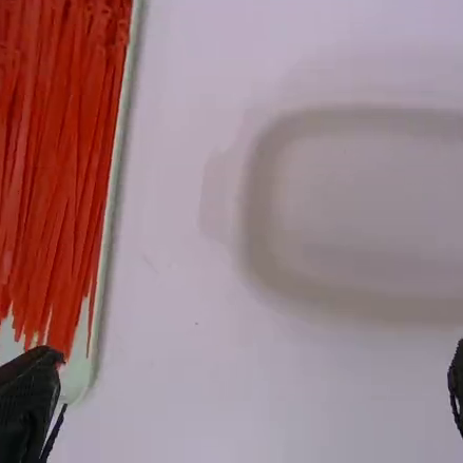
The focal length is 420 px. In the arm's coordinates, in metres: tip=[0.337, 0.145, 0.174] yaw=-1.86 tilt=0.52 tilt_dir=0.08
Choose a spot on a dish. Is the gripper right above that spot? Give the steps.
Dish: at (390, 211)
Spot straight below the gripper: (316, 271)
Gap right in the image ≈ 0.052 m
Gap up in the image ≈ 0.042 m
Image right, in the arm's axes = (cos(yaw), sin(yaw)) = (cos(-1.86), sin(-1.86)) = (-0.285, -0.958)
Image up, in the arm's axes = (-sin(yaw), cos(yaw)) = (0.958, -0.285)
Move = gap right × image right + gap up × image up = 0.052 × (-0.285, -0.958) + 0.042 × (0.958, -0.285) = (0.025, -0.062) m
Target = tip + move = (0.337, 0.145) + (0.025, -0.062) = (0.362, 0.083) m
Distance to move = √(0.025² + (-0.062)²) = 0.067 m
Lined up (within 0.02 m)? 0.067 ≥ 0.02, so no
